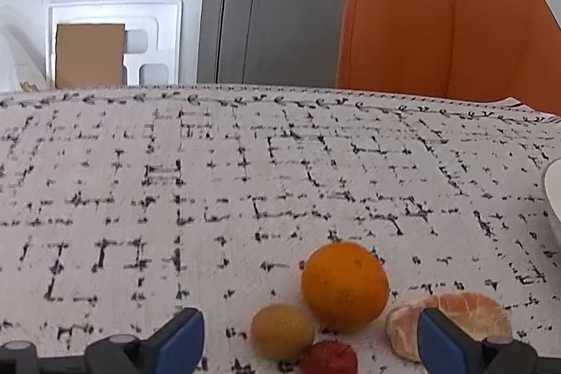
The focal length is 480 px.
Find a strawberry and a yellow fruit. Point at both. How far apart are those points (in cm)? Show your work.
Strawberry: at (329, 367), depth ≈ 18.9 cm
Yellow fruit: at (283, 331), depth ≈ 19.8 cm
Difference in the image plane ≈ 2.4 cm
Depth difference = 19.8 − 18.9 = 0.9 cm
Distance = √(difference in the image plane² + depth difference²) = √(2.4² + 0.9²) = 2.6 cm
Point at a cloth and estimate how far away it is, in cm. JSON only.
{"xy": [126, 186], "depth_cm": 28.7}
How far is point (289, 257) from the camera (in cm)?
25.5
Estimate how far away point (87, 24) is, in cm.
136.2
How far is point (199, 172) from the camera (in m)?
0.312
